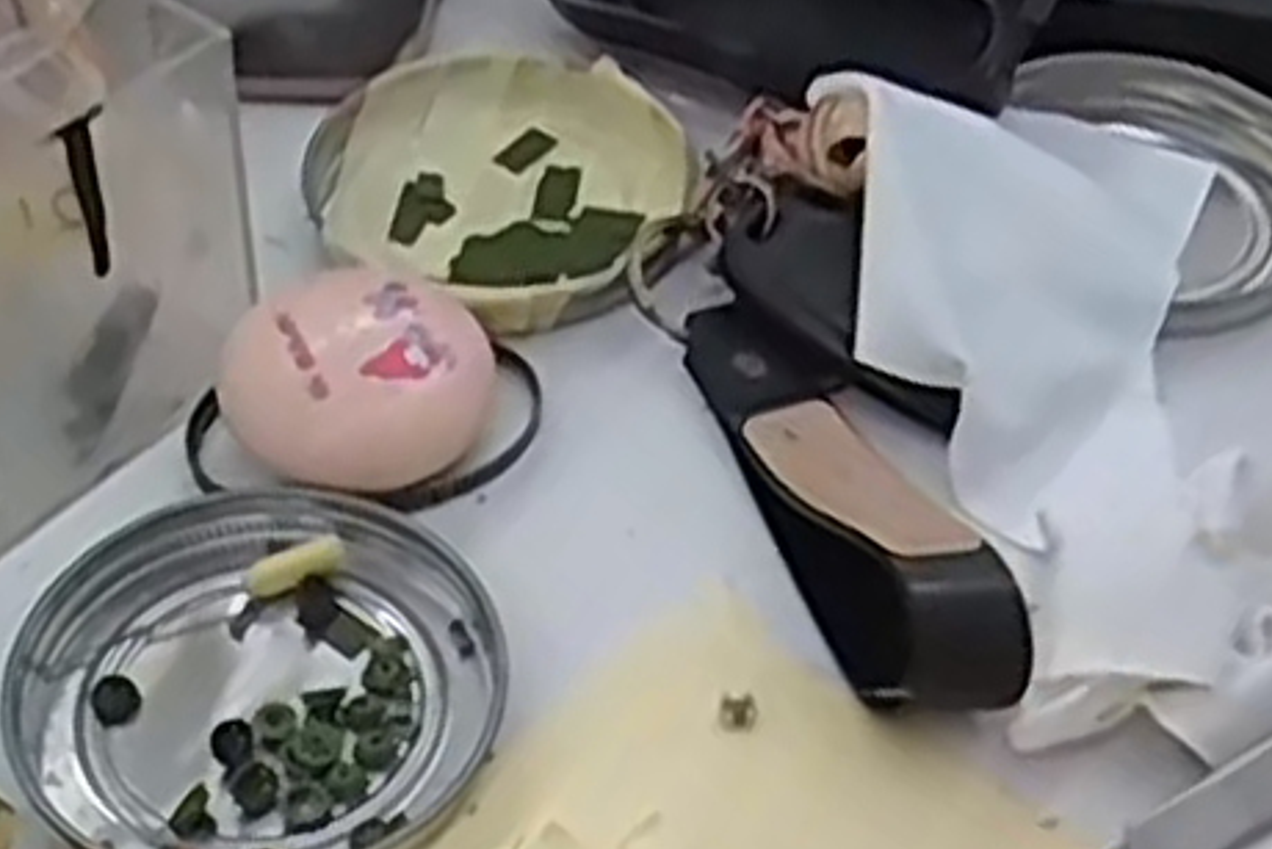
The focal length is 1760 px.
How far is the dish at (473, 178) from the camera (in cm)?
36.6
